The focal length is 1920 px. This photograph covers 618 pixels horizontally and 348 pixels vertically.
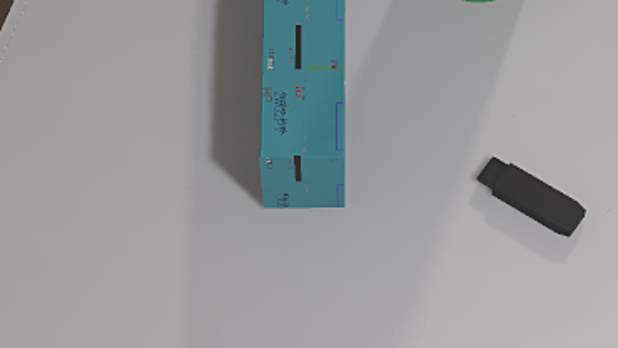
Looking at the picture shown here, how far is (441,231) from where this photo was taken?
0.88 meters

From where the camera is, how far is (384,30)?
938mm

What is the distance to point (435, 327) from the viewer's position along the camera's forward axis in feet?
2.83

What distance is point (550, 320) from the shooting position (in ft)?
2.83

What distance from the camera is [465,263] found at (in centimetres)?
87.6

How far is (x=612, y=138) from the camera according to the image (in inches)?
35.67

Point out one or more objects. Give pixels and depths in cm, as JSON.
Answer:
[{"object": "box", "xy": [303, 14], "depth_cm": 88.5}, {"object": "plug", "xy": [531, 196], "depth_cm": 88.2}]
